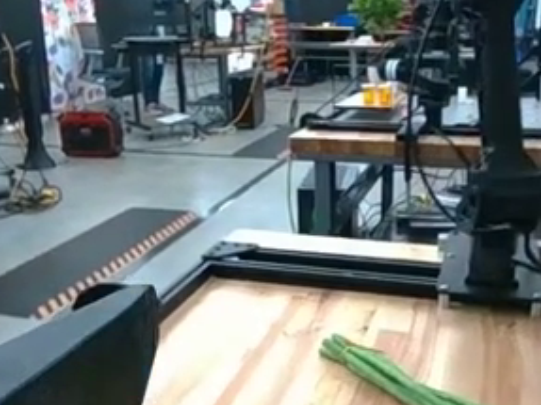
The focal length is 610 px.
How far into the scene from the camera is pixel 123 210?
12.934 ft

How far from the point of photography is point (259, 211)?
3.801 meters

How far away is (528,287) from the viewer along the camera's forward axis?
2.223 feet

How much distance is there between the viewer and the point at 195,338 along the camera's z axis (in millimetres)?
666

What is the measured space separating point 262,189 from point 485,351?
364.2cm

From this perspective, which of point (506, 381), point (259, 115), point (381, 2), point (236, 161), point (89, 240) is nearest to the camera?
point (506, 381)

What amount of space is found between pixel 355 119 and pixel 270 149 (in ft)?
10.716

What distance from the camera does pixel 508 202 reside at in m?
0.656

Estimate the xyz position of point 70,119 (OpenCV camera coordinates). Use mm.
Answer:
(-1616, -677, 5224)

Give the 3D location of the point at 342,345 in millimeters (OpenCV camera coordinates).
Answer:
(72, 143, 603)

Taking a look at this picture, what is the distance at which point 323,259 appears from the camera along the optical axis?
821 millimetres

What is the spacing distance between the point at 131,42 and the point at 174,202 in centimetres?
197.8

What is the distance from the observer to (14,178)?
4187mm

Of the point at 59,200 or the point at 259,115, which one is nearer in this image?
the point at 59,200

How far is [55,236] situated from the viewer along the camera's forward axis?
11.674ft

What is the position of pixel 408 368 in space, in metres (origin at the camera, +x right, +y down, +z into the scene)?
(0.134, 0.161, 0.580)

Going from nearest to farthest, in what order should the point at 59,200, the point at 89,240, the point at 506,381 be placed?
the point at 506,381 < the point at 89,240 < the point at 59,200

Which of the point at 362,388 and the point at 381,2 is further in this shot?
the point at 381,2

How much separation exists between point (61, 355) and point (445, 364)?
558mm

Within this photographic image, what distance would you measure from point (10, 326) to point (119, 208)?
1.478 meters

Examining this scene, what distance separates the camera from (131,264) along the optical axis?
312.0cm

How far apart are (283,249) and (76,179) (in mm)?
4065

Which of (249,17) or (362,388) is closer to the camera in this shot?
(362,388)
